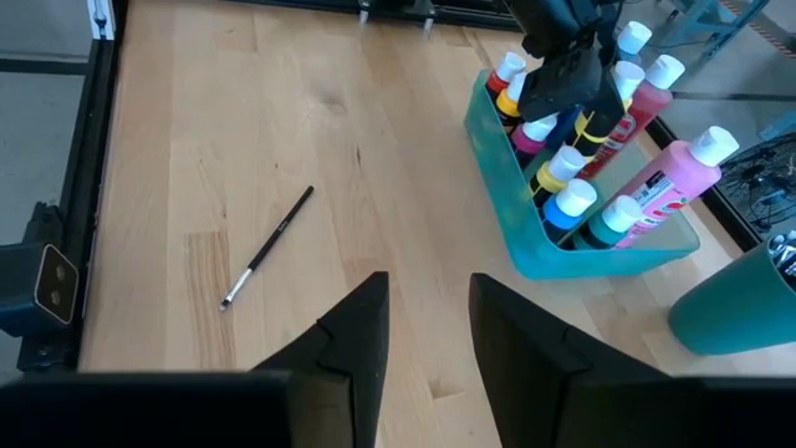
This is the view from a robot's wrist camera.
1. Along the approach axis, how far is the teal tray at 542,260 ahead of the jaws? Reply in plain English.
The along-axis distance from the fingertips to the teal tray at 542,260 works out to 24 cm.
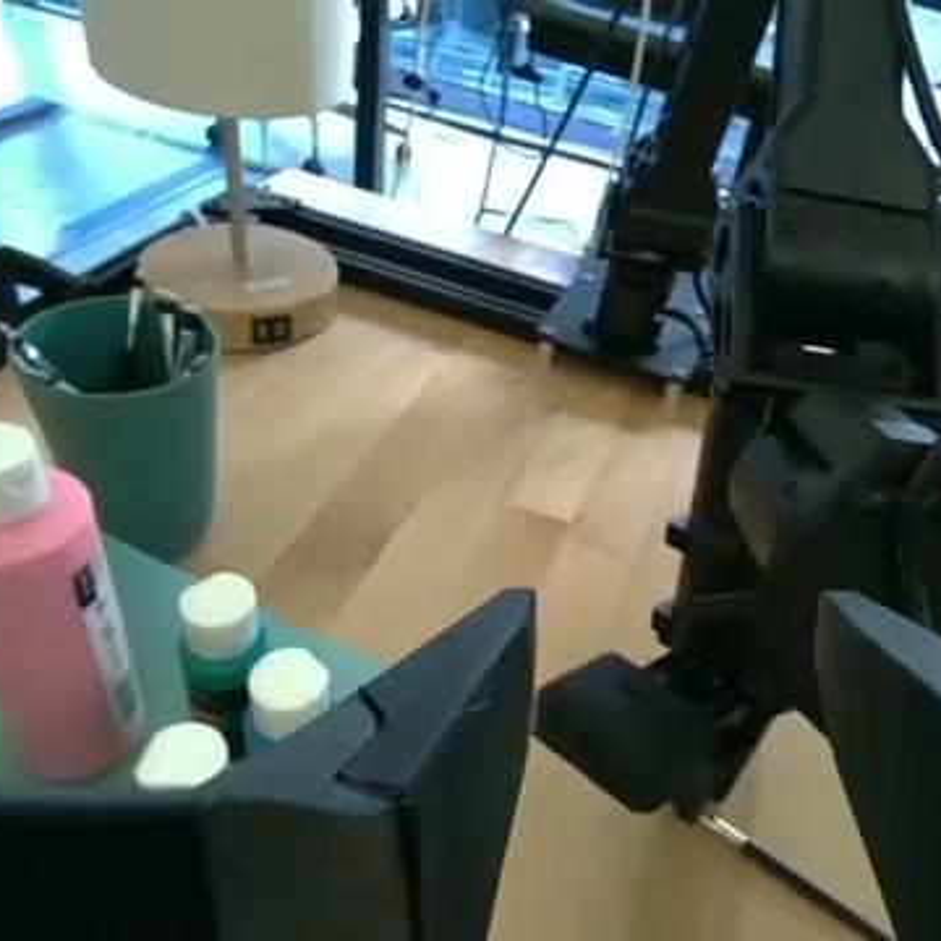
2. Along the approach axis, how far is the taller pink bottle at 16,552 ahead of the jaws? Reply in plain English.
The along-axis distance from the fingertips to the taller pink bottle at 16,552 works out to 15 cm.
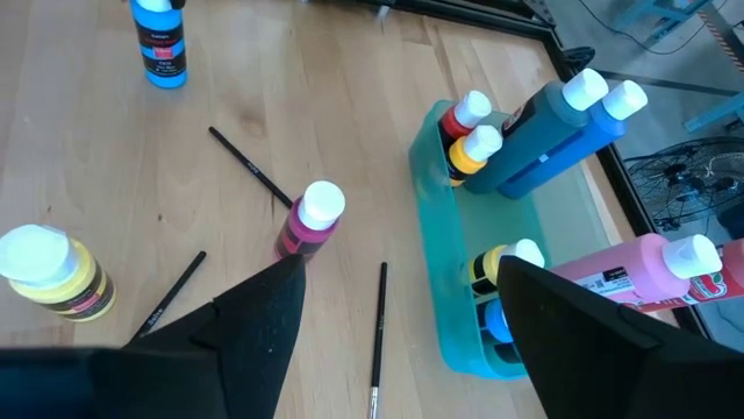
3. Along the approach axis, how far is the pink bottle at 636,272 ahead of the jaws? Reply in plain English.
The along-axis distance from the fingertips to the pink bottle at 636,272 works out to 15 cm.
